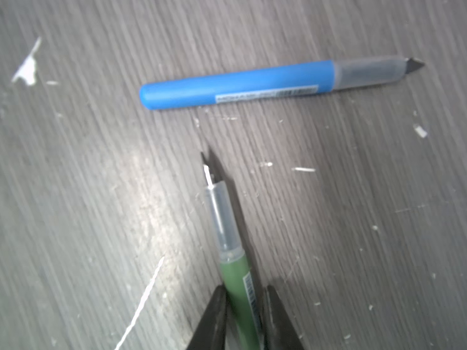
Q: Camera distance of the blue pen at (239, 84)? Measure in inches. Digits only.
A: 3.4
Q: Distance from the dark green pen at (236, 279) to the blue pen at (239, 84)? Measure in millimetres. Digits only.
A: 76
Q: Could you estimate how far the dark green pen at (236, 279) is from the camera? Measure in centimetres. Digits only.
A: 8.9
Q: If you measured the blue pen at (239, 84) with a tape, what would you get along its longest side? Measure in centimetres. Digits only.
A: 12.4
